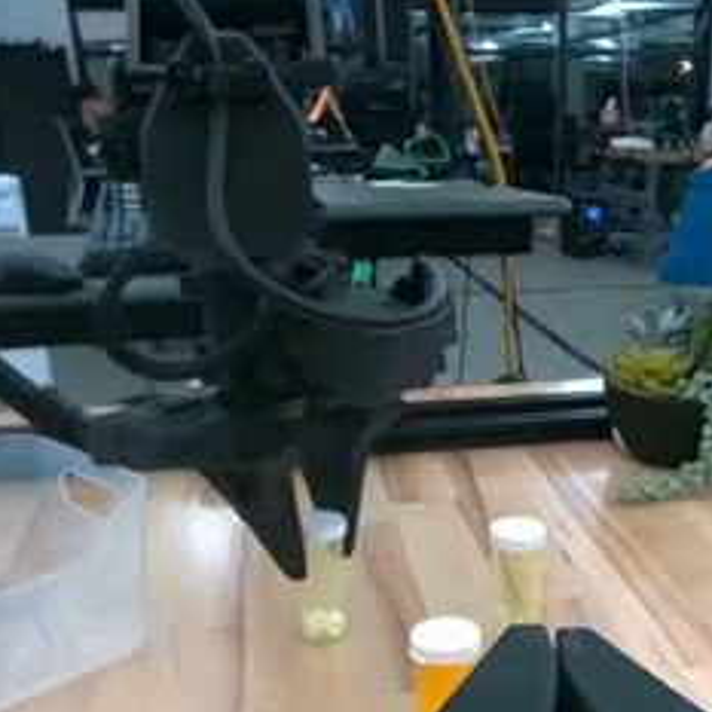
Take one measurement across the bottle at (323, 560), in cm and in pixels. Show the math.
True span ≈ 6.6 cm
Edges: (323, 511), (323, 640)
Span in pixels = 640 - 511 = 129 px
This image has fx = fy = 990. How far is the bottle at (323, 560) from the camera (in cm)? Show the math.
Depth = focal length · true span / span in pixels = 990 · 6.6 / 129 = 50.7 cm
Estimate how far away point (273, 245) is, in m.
0.361
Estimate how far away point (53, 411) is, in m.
0.715
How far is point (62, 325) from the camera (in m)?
1.115
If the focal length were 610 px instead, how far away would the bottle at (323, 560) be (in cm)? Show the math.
Depth = focal length · true span / span in pixels = 610 · 6.6 / 129 = 31.2 cm
